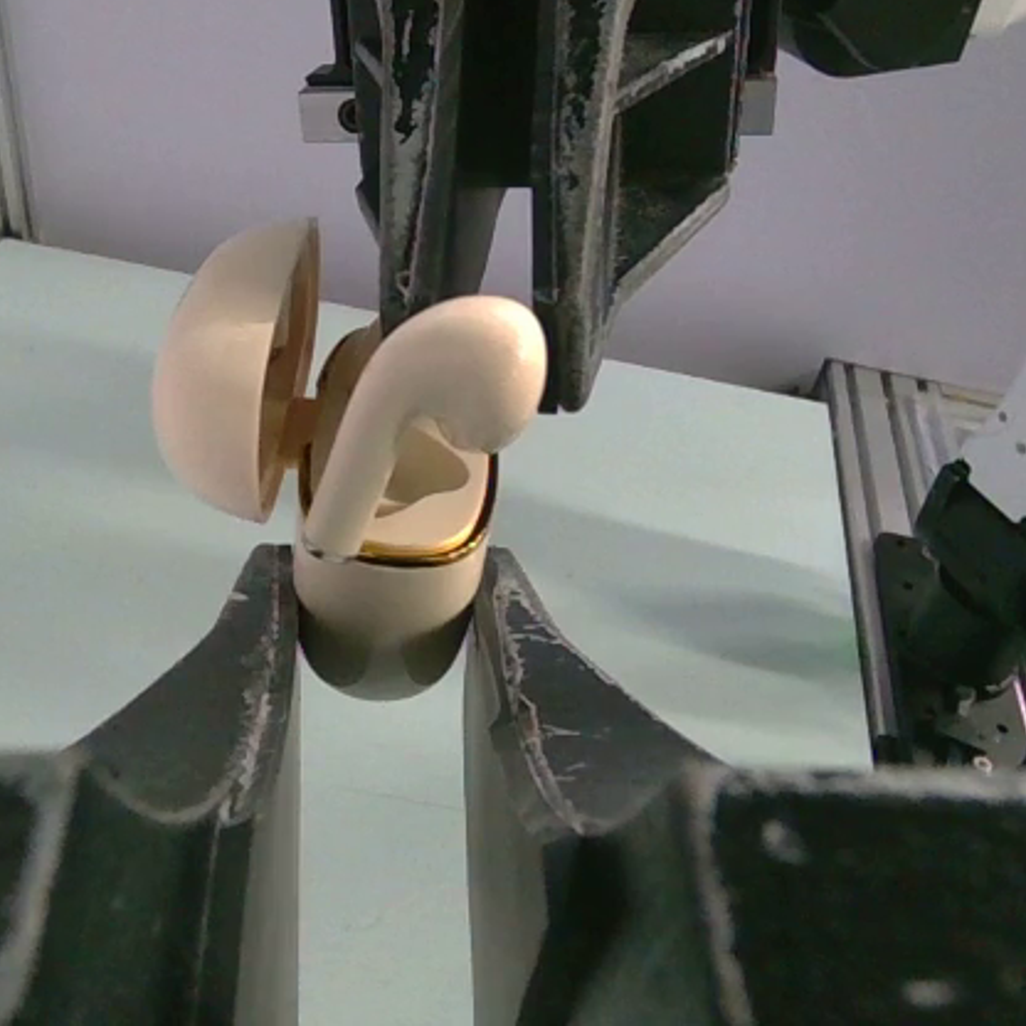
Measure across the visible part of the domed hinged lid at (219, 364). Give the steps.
Physical size ≈ 1.7 cm
Edges: (157, 360), (307, 371)
Size in pixels = sqrt((307 - 157)^2 + (371 - 360)^2) = 150 px
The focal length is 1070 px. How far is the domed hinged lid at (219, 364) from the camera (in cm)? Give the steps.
Distance = focal length * physical size / size in pixels = 1070 * 1.7 / 150 = 12.1 cm
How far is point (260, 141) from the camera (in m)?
0.874
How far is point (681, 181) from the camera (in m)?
0.167
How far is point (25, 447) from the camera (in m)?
0.717
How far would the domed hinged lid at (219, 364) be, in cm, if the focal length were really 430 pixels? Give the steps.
Distance = focal length * physical size / size in pixels = 430 * 1.7 / 150 = 4.9 cm
